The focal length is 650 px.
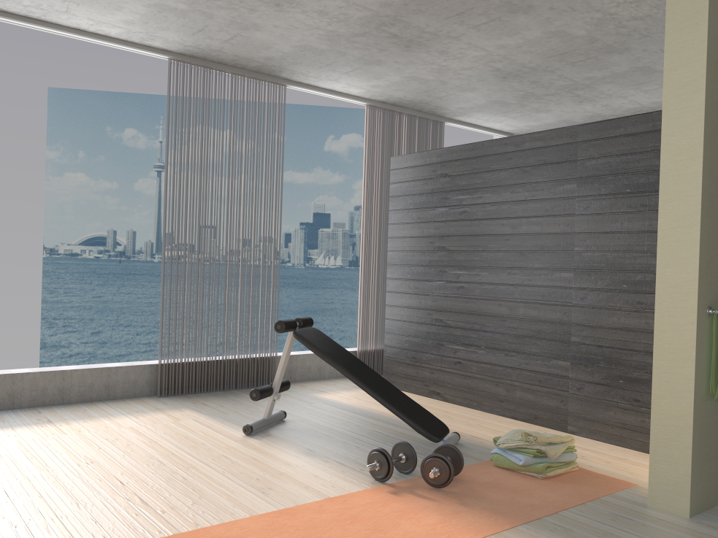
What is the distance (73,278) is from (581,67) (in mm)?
32773

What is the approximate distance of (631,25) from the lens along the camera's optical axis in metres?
4.29

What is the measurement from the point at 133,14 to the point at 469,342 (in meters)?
3.45

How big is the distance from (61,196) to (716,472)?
35.0 metres

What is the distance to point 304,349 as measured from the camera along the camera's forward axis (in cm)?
3514

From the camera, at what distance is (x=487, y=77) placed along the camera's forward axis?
218 inches

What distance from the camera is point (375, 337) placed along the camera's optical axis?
6582 millimetres

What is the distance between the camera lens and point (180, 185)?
5268 millimetres

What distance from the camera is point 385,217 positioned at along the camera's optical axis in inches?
261

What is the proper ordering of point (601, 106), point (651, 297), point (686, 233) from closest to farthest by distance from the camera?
point (686, 233) < point (651, 297) < point (601, 106)

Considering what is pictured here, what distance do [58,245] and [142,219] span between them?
4.40 meters

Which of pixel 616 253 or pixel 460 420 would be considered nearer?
pixel 616 253

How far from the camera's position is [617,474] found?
3590 millimetres

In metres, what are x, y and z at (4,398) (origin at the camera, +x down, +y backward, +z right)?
(0.92, -4.58, -2.52)

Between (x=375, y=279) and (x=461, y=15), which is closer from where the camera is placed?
(x=461, y=15)

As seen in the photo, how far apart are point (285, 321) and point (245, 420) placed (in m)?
0.90

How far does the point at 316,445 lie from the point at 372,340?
104 inches

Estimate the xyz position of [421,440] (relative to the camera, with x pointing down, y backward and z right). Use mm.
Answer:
(1106, -4169, 400)

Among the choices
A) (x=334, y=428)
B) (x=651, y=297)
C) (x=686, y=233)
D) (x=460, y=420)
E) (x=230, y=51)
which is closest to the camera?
(x=686, y=233)

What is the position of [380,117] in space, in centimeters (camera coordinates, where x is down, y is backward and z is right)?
(-153, -655, 21)

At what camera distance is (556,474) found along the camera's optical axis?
11.6ft

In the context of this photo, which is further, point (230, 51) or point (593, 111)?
point (593, 111)

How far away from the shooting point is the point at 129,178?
111 ft
